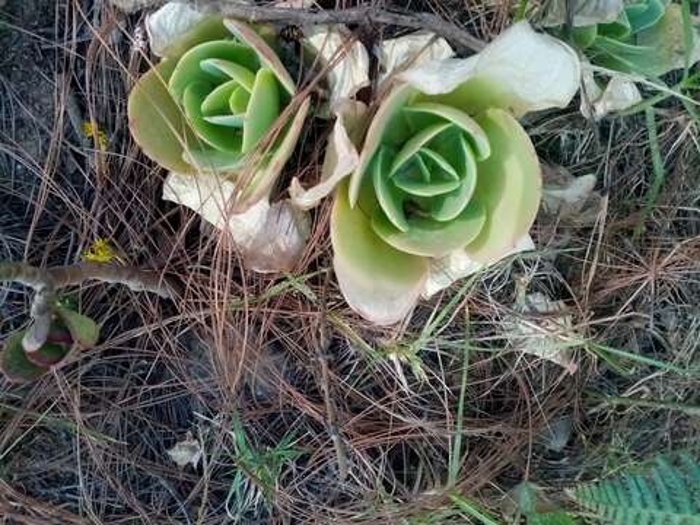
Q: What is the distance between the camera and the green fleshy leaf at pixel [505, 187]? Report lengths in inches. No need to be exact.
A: 26 inches or so.
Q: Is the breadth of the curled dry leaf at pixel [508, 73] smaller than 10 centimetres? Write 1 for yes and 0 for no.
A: 1
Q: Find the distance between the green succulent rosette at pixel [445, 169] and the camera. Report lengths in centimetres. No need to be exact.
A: Around 66 centimetres.
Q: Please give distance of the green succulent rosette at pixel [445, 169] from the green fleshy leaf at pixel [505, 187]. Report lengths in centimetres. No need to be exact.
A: Looks like 3 centimetres.
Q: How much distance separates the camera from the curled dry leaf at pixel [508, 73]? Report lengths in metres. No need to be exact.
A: Close to 0.65 metres.
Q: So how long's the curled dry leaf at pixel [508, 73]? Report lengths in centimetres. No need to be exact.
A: Best guess, 9 centimetres.
